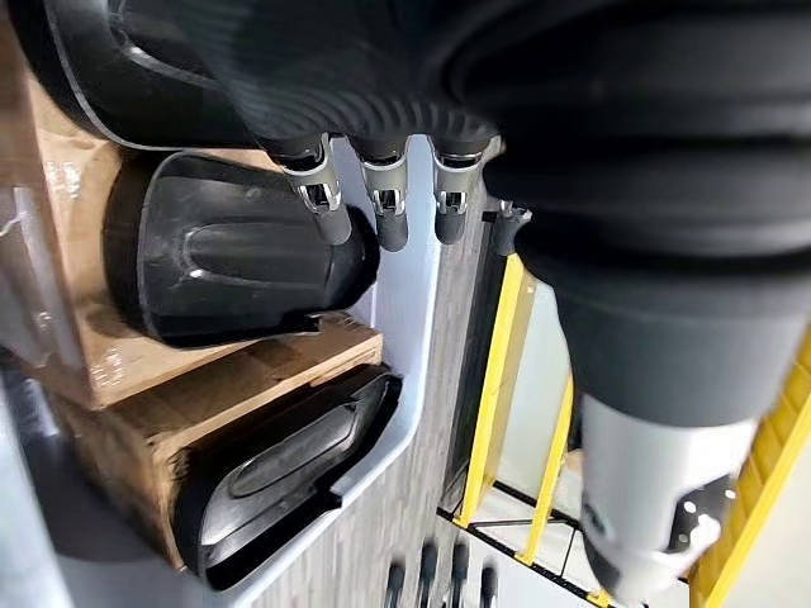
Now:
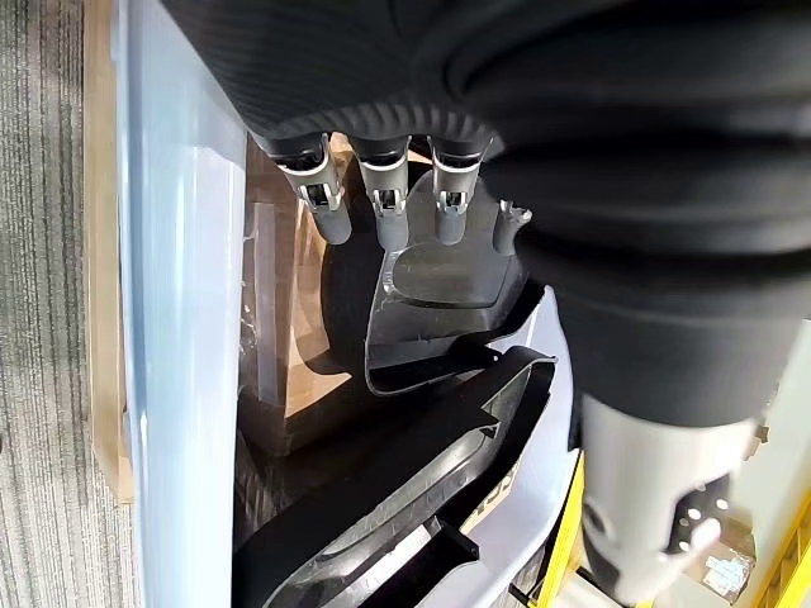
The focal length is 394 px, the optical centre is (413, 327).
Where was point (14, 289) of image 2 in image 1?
out of view
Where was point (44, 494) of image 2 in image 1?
out of view
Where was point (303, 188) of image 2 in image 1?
on the gripper
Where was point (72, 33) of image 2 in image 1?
out of view
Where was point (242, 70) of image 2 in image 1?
on the gripper
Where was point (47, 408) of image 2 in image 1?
out of view
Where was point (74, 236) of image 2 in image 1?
out of view
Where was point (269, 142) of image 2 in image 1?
on the gripper
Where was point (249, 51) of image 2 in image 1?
on the gripper
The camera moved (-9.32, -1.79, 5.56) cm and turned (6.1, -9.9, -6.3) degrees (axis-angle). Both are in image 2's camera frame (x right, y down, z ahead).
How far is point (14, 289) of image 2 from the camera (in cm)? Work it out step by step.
Match in image 1: out of view, so can't triangulate
Depth ≈ 39.3 cm
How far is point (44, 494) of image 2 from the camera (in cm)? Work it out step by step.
Match in image 1: out of view, so can't triangulate
Depth ≈ 45.1 cm
